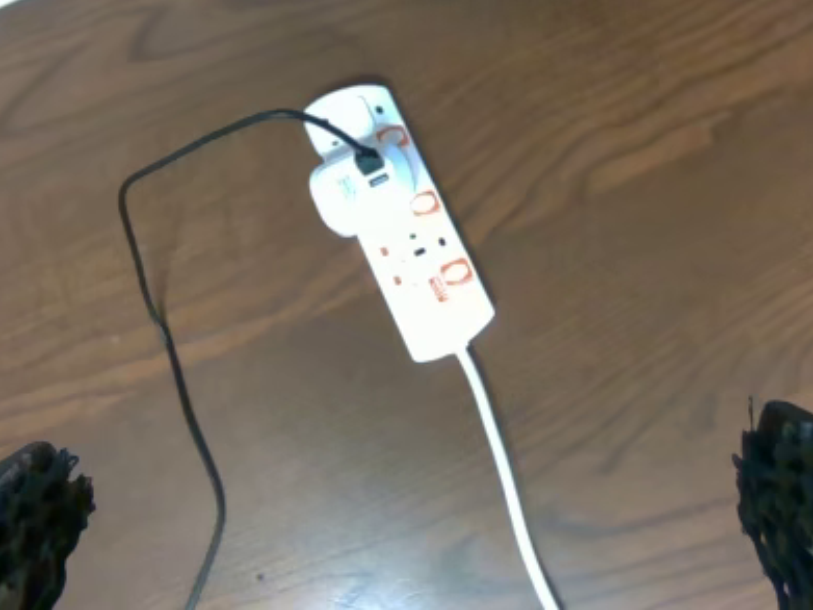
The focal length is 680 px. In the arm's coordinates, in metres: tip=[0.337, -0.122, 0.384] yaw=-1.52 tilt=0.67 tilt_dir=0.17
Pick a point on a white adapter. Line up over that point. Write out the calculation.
White adapter: at (381, 205)
Spot straight below the gripper: (439, 410)
Offset right in the image ≈ -0.036 m
Offset up in the image ≈ 0.134 m
Image right, in the arm's axes = (cos(yaw), sin(yaw)) = (cos(-1.52), sin(-1.52)) = (0.051, -0.999)
Image up, in the arm's axes = (-sin(yaw), cos(yaw)) = (0.999, 0.051)
Move = offset right · image right + offset up · image up = -0.036 · (0.051, -0.999) + 0.134 · (0.999, 0.051) = (0.132, 0.043) m
Target = tip + move = (0.337, -0.122) + (0.132, 0.043) = (0.469, -0.079) m
Length of the move = √(0.132² + 0.043²) = 0.139 m
Lined up before the move (within 0.02 m)? 0.139 ≥ 0.02, so no
